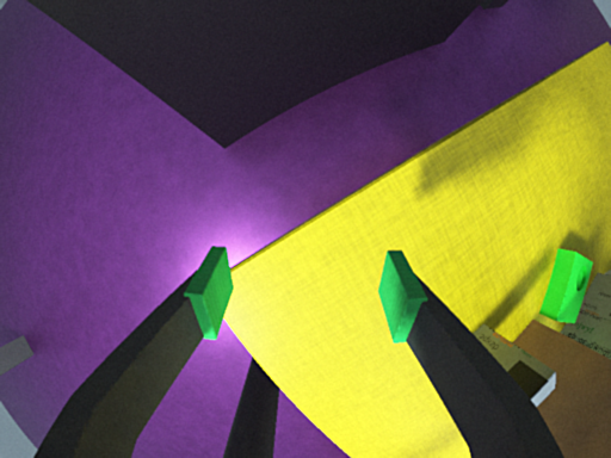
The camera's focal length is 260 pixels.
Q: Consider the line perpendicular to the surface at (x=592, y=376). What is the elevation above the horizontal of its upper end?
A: 0 deg
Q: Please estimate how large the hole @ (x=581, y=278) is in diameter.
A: 3 cm
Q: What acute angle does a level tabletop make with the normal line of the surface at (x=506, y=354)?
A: 0 deg
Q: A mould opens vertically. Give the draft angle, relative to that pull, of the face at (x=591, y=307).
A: 0 deg
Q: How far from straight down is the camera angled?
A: 5 deg
